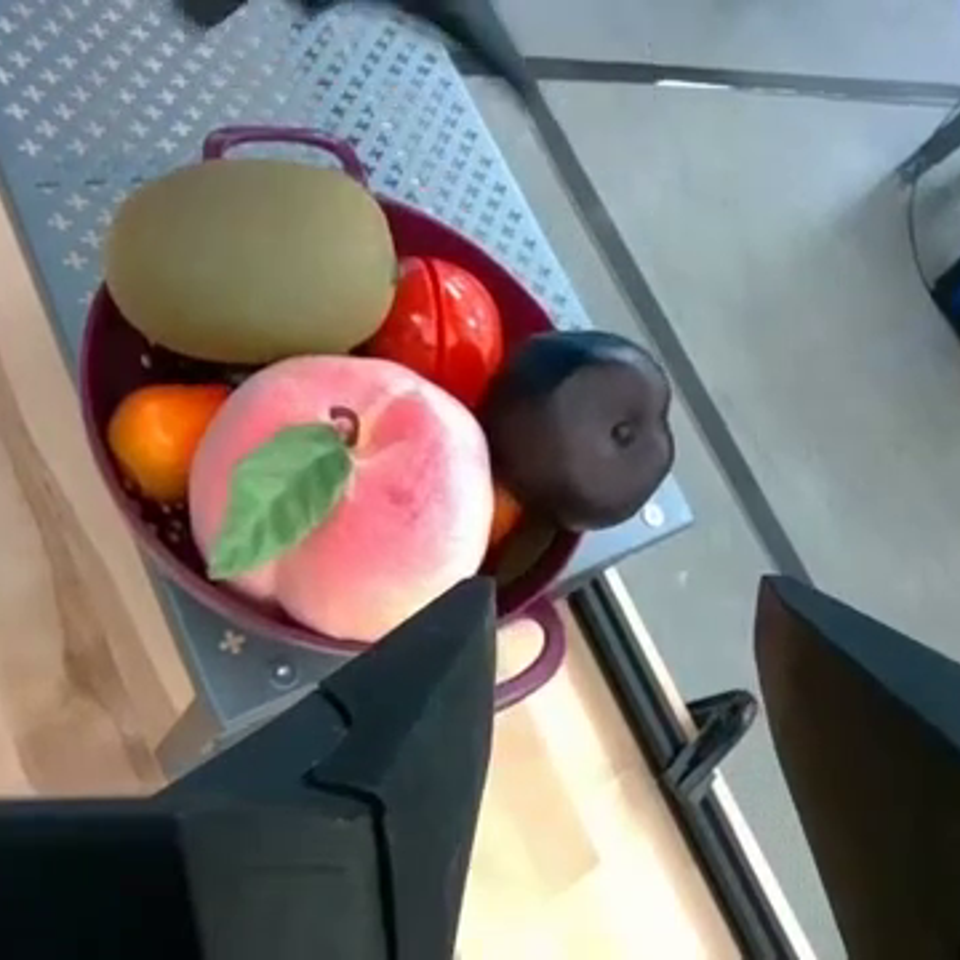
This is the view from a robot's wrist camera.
Prompt: To shift the view from the dark ball at pixel (x=582, y=428) toward the red ball at pixel (x=436, y=324), should the camera pan left or right?
A. right
B. left
Response: B. left

Prompt: Were the dark ball at pixel (x=582, y=428) and the red ball at pixel (x=436, y=324) swapped, would the camera then see the dark ball at pixel (x=582, y=428) to the left or right of the red ball at pixel (x=436, y=324)?
A. right
B. left
Response: B. left

